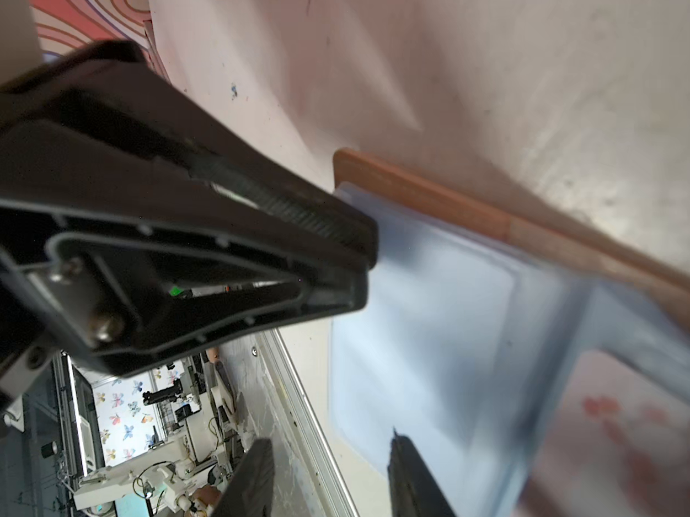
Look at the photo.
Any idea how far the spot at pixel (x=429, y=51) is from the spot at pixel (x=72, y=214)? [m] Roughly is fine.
0.08 m.
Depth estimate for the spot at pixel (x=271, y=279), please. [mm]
92 mm.
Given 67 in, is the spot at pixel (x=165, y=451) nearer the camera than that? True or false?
True.
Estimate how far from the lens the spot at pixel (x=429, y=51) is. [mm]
87 mm.
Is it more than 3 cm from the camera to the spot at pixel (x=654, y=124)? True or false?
True.
